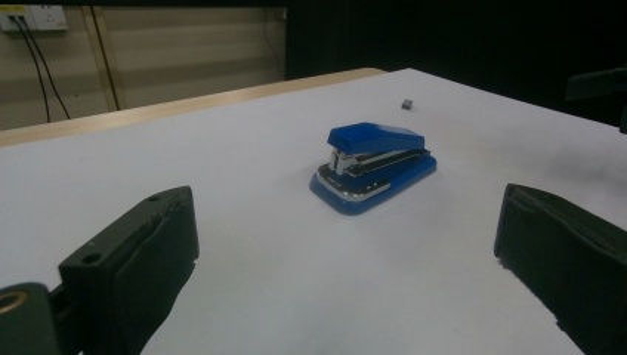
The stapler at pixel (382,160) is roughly 70 millimetres across.
